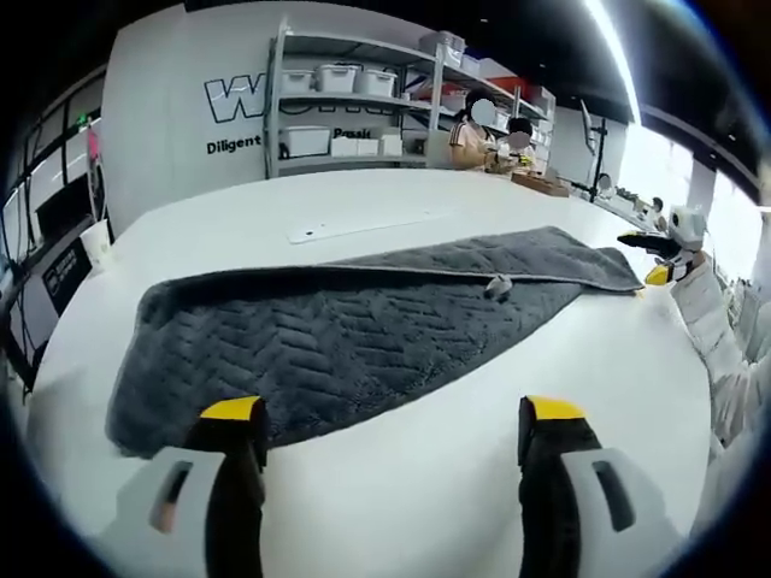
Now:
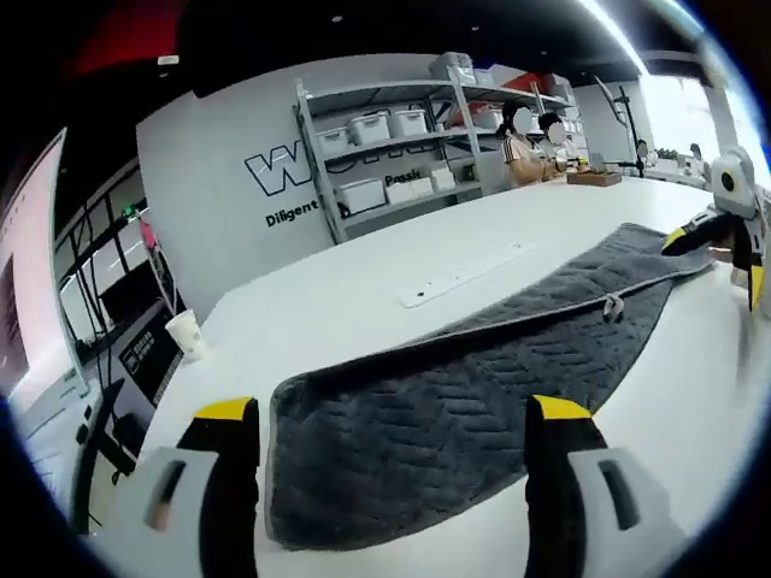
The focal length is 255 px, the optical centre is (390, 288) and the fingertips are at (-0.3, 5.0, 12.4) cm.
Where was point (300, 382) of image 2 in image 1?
[165, 288]
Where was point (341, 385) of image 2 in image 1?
[198, 299]
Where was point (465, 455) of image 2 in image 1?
[280, 388]
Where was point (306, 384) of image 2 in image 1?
[169, 291]
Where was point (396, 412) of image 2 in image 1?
[234, 331]
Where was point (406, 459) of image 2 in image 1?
[226, 378]
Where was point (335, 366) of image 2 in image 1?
[198, 276]
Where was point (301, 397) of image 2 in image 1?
[163, 305]
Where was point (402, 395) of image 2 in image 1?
[246, 317]
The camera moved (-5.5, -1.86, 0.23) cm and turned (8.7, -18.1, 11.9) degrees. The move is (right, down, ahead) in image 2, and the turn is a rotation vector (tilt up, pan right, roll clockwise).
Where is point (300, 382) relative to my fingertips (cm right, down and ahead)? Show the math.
Match in image 1: (165, 288)
Lens distortion: too large to triangulate
Depth by eye ≈ 20.5 cm
Right of the camera ≈ -8.0 cm
Down from the camera ≈ 8.3 cm
Offset = (right, down, depth) - fingertips = (-8.0, 8.3, 20.5) - (-0.3, 5.0, 12.4) = (-7.7, 3.3, 8.1) cm
Between the fingers? no
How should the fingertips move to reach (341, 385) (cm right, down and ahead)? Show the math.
Match in image 1: (198, 299)
Lens distortion: too large to triangulate
Depth by eye ≈ 21.2 cm
Right of the camera ≈ -4.3 cm
Down from the camera ≈ 8.6 cm
Offset = (right, down, depth) - fingertips = (-4.3, 8.6, 21.2) - (-0.3, 5.0, 12.4) = (-4.0, 3.6, 8.8) cm
Between the fingers? no
